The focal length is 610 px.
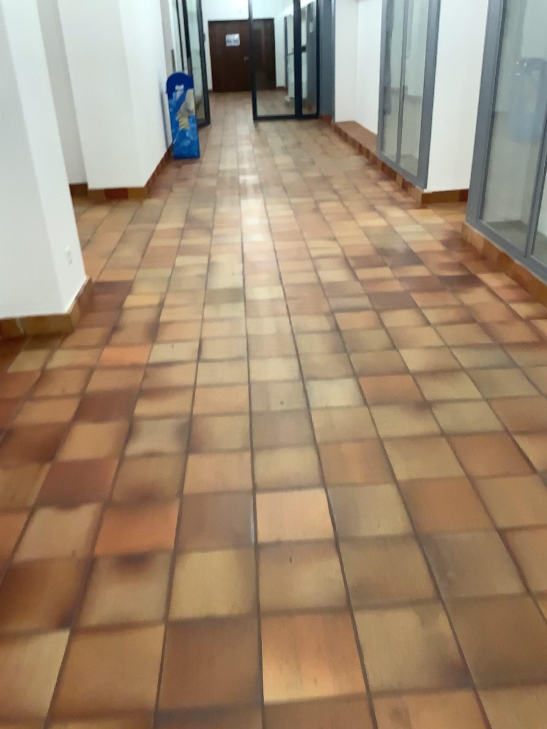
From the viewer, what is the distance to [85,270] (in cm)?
434

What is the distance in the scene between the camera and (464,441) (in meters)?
2.34

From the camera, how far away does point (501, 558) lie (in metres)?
1.80

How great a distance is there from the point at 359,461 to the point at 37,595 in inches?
45.3

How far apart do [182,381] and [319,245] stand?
2.21 metres

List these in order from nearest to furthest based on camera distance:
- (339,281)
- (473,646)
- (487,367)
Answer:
(473,646) < (487,367) < (339,281)

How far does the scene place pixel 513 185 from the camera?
442 cm

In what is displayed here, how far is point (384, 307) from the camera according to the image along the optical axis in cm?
357

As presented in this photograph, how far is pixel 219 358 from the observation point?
9.97 feet

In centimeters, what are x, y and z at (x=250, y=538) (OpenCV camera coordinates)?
(-7, 57, 192)

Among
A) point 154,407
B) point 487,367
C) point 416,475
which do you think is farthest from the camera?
point 487,367

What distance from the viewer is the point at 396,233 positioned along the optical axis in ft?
16.0

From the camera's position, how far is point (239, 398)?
269 cm

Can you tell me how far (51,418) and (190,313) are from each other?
47.3 inches

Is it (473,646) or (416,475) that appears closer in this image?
(473,646)

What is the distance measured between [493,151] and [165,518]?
12.3ft

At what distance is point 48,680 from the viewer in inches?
59.2

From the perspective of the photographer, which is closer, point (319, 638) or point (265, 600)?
point (319, 638)

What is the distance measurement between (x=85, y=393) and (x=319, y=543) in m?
1.40

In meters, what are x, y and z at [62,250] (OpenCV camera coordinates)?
(-1.17, -0.59, 3.42)

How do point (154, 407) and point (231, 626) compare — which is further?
point (154, 407)

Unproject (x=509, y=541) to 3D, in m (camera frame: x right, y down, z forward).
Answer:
(0.72, 0.56, 1.86)

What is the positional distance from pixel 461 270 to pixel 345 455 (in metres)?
2.26
